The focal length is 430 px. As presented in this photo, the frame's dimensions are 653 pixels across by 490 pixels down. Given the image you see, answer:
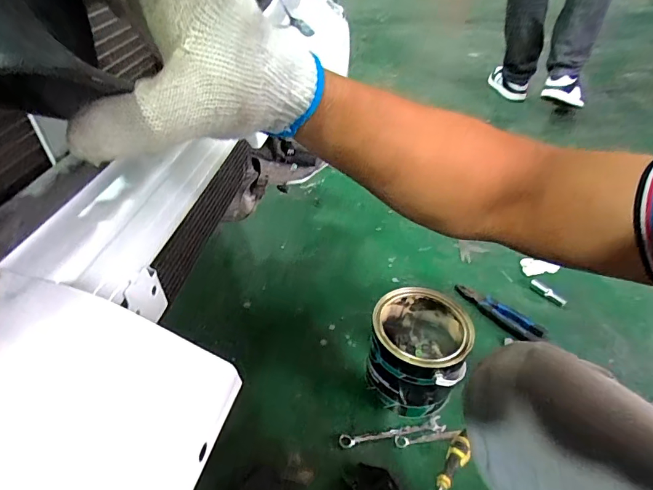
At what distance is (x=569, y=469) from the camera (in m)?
0.334

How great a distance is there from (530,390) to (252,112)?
0.314 meters

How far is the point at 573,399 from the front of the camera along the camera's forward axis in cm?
36.1

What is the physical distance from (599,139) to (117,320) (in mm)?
1894

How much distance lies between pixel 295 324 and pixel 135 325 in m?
0.700

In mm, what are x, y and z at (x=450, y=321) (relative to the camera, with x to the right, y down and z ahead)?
(219, 137, 774)

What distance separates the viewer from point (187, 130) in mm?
178

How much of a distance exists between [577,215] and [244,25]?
235mm

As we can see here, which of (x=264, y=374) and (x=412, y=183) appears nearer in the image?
(x=412, y=183)

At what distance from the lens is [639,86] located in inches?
70.37

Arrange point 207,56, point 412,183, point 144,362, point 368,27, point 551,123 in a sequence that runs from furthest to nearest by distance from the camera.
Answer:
point 368,27
point 551,123
point 412,183
point 144,362
point 207,56

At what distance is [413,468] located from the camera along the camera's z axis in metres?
0.672

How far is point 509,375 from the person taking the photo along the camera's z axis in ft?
1.203

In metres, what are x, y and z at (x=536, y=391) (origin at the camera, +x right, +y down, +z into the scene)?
(0.172, 0.121, 0.359)

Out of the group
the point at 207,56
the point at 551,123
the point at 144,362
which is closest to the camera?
the point at 207,56

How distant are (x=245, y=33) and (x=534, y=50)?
5.601 ft

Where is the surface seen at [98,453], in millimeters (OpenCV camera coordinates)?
(-97, 89, 181)

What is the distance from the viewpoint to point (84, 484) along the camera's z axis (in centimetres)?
17.2

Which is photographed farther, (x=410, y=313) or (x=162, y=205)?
(x=410, y=313)

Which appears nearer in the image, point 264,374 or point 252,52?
point 252,52

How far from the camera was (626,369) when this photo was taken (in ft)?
2.753

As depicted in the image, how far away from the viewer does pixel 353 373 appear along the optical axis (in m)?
0.819

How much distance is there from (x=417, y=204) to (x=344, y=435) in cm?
52.4
